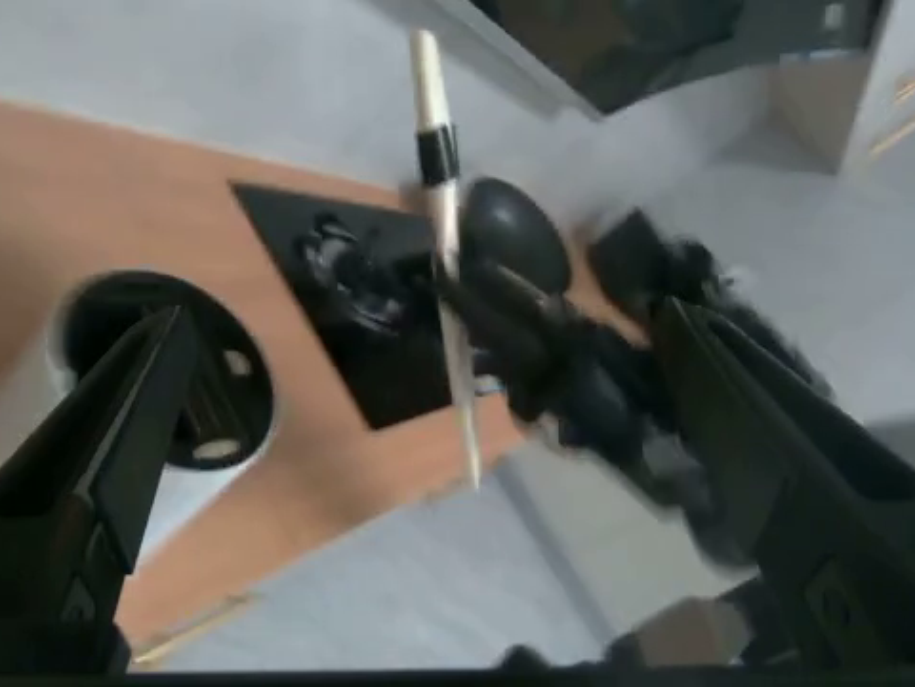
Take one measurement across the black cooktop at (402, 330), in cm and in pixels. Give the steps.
Actual span: about 39.5 cm
Edge pixels: (325, 198), (445, 405)
Span in the image = sqrt((445 - 325)^2 + (405 - 198)^2) = 239 px
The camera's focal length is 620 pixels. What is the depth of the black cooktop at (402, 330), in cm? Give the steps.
Distance from the camera = focal length * actual span / span in the image = 620 * 39.5 / 239 = 102.5 cm
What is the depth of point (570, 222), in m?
1.903
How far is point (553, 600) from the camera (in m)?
2.219
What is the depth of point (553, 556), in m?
2.224
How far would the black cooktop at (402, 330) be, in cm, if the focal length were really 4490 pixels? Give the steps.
Distance from the camera = focal length * actual span / span in the image = 4490 * 39.5 / 239 = 742.1 cm
